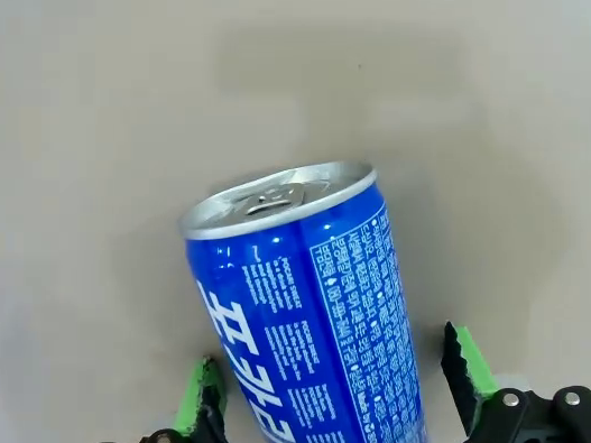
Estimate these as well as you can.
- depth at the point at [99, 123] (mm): 122
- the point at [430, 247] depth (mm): 135
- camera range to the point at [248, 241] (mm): 84
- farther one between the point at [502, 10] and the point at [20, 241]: point at [20, 241]
